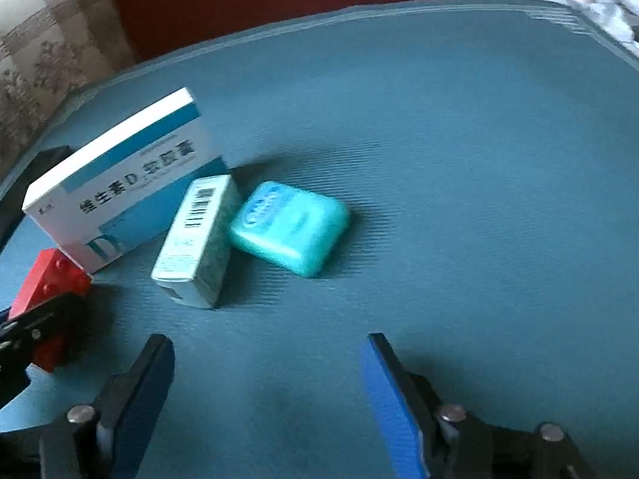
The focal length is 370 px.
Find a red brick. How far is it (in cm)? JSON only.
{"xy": [49, 284], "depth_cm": 17.3}
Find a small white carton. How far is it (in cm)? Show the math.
Pixel: (198, 241)
Edges: (168, 229), (231, 246)
Size in the image = √((231 − 168)² + (246 − 229)²) = 65 px
Physical size ≈ 3.0 cm
Distance from the camera = focal length × physical size / size in the image = 370 × 3.0 / 65 = 17.1 cm
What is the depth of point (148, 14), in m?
0.957
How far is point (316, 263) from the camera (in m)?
0.148
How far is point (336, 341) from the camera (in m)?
0.131
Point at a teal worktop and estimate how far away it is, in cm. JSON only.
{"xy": [481, 196], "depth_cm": 15.0}
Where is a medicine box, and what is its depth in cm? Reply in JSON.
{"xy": [130, 191], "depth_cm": 18.6}
